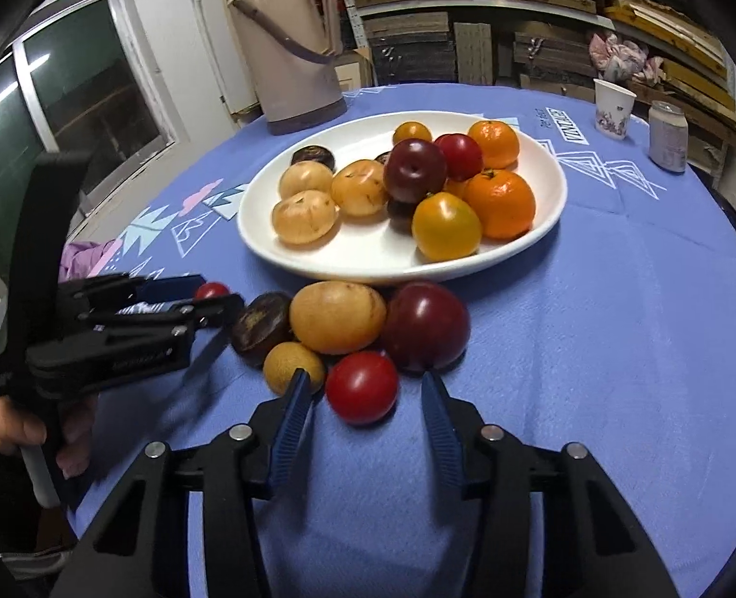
Camera distance of pixel (168, 168)? Measure in inches.
41.7 in.
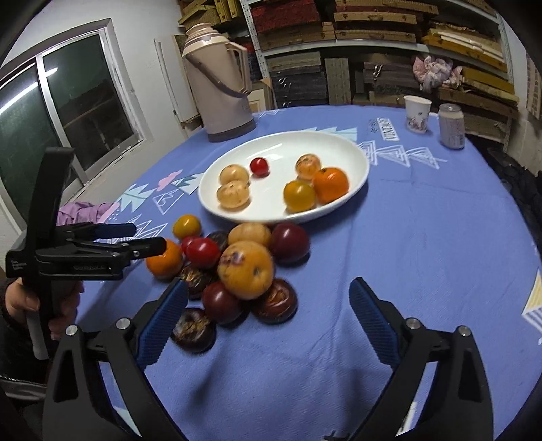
Camera distance of pixel (299, 208)? Measure in inches.
9.1 in.
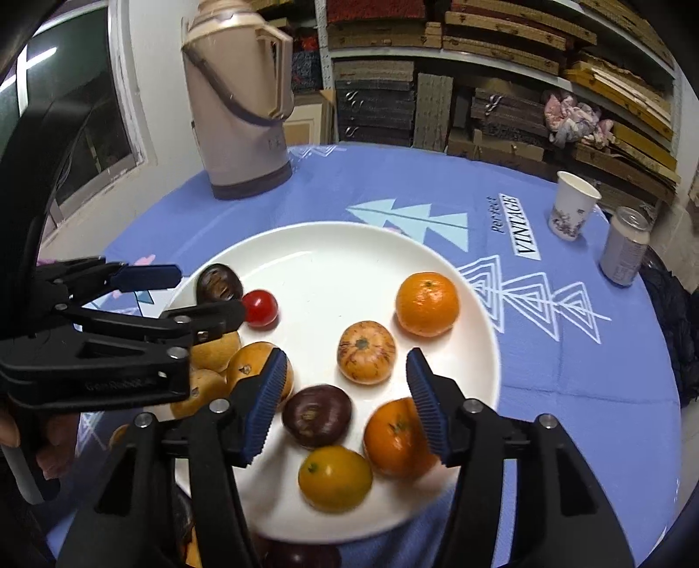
Camera distance of pixel (417, 324)? Measure in inches.
7.0 in.
